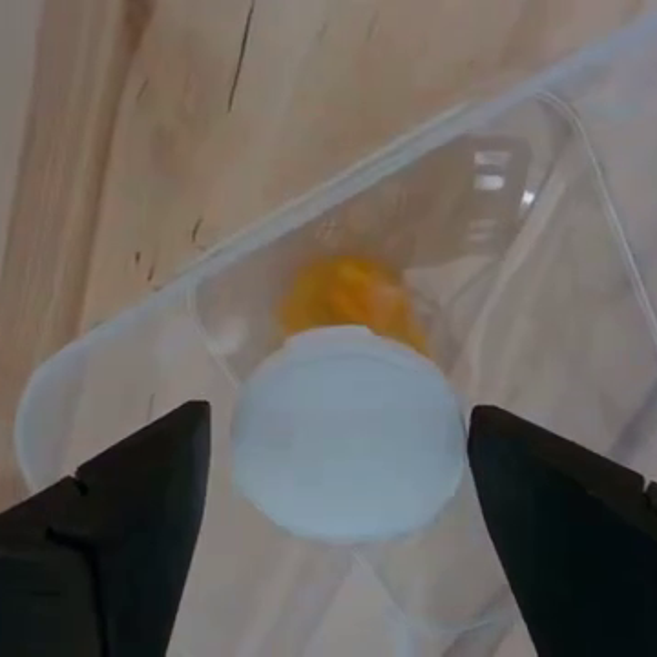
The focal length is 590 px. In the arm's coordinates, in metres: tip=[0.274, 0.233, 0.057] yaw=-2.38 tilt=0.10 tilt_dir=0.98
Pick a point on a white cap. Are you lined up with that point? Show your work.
White cap: at (347, 438)
Where the gripper would land: (353, 438)
Error right in the image ~ 0.000 m
Error up in the image ~ 0.006 m
Image right, in the arm's axes = (cos(yaw), sin(yaw)) = (cos(-2.38), sin(-2.38)) = (-0.724, -0.690)
Image up, in the arm's axes = (-sin(yaw), cos(yaw)) = (0.690, -0.724)
Move = error right * image right + error up * image up = 0.000 * (-0.724, -0.690) + 0.006 * (0.690, -0.724) = (0.004, -0.004) m
New position = tip + move = (0.274, 0.233) + (0.004, -0.004) = (0.278, 0.229) m
Distance to move = sqrt(0.004**2 + (-0.004)**2) = 0.006 m
Lined up (within 0.02 m)? 0.006 < 0.02, so yes
